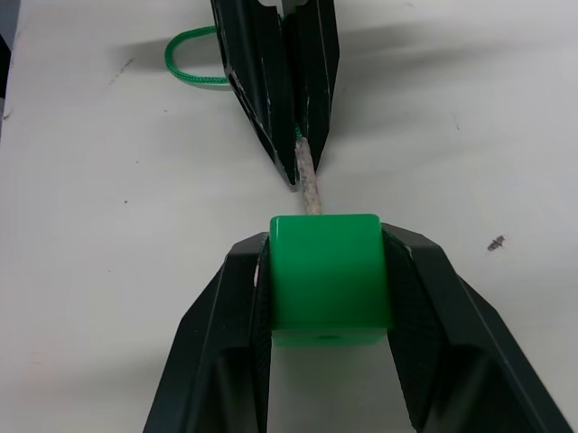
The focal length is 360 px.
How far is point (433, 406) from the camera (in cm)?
6.3
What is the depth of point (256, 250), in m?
0.079
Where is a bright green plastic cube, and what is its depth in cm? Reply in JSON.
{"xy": [328, 257], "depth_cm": 8.1}
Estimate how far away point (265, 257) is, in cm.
8.1
